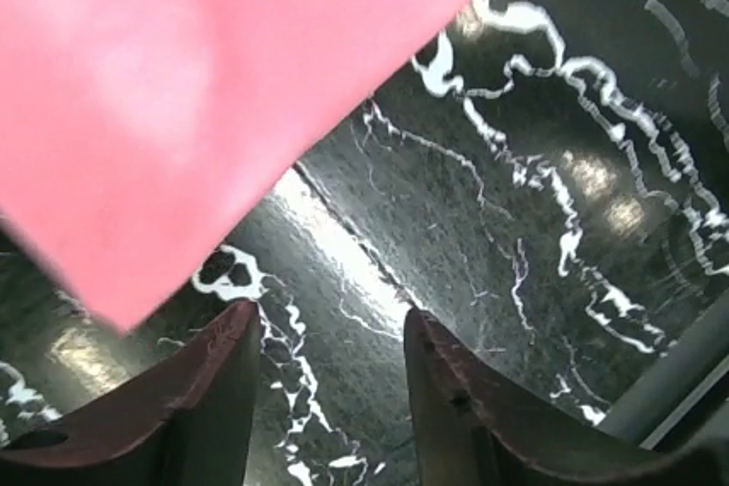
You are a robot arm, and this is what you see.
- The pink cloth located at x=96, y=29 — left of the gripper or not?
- Yes
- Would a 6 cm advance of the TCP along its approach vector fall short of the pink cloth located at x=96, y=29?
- Yes
